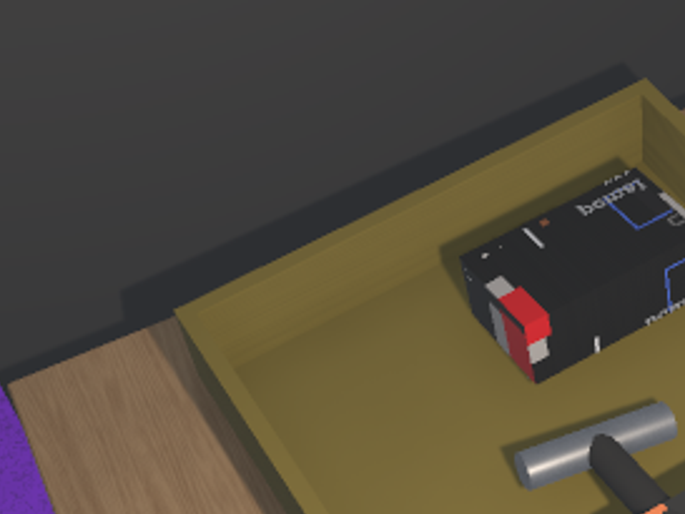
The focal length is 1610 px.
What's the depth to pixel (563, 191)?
1.249 meters.

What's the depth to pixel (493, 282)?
1.129 meters.

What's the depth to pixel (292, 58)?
1.192 meters.

